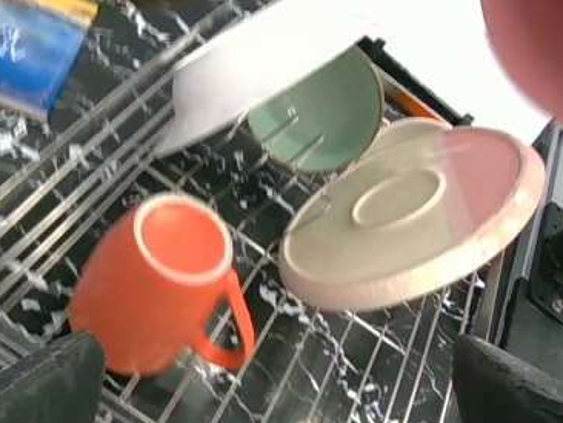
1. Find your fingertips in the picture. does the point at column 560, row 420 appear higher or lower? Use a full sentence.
In the picture, the point at column 560, row 420 appears lower than the fingertips.
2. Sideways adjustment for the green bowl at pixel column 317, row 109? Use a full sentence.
The left/right gap between the gripper fingers and the green bowl at pixel column 317, row 109 measures 26 millimeters right.
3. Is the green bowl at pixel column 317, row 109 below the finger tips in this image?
No.
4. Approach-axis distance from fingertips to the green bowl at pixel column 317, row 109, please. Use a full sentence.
Only counting the approach direction, the green bowl at pixel column 317, row 109 is forward of the fingertip plane by 393 millimeters.
